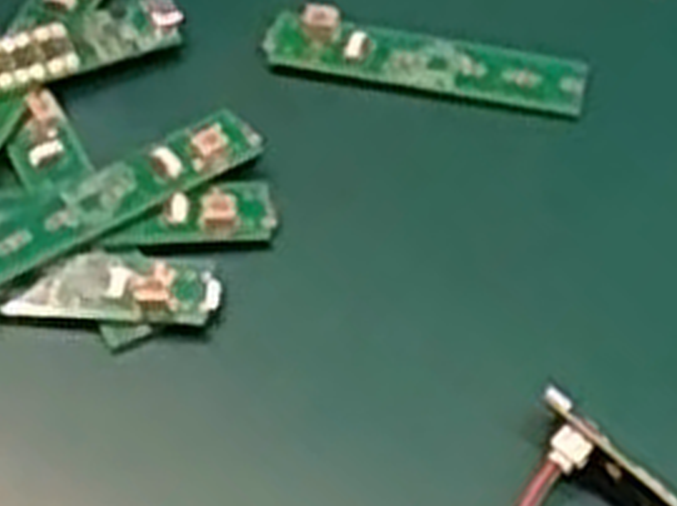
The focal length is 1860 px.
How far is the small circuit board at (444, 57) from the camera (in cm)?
49.0
